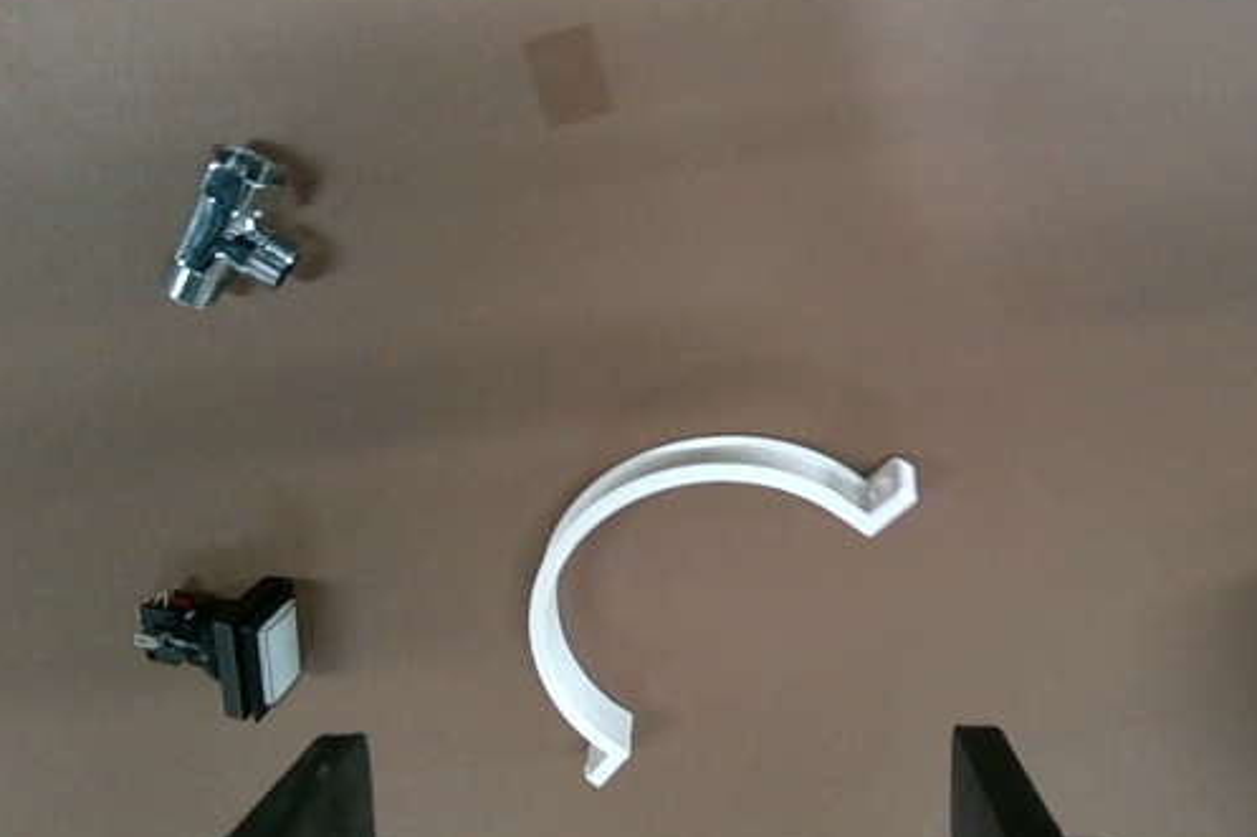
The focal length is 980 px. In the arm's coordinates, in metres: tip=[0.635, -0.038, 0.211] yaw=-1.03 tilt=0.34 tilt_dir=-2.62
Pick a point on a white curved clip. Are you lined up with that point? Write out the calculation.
White curved clip: at (603, 501)
Going straight down, the gripper lands at: (703, 300)
Error right in the picture ≈ -0.040 m
Error up in the picture ≈ -0.074 m
Picture right, in the arm's axes = (cos(yaw), sin(yaw)) = (cos(-1.03), sin(-1.03)) = (0.515, -0.857)
Picture up, in the arm's axes = (-sin(yaw), cos(yaw)) = (0.857, 0.515)
Move = error right · picture right + error up · picture up = -0.040 · (0.515, -0.857) + (-0.074) · (0.857, 0.515) = (-0.084, -0.004) m
Target = tip + move = (0.635, -0.038) + (-0.084, -0.004) = (0.551, -0.042) m
Distance to move = √((-0.084)² + (-0.004)²) = 0.084 m
Lined up (within 0.02 m)? 0.084 ≥ 0.02, so no
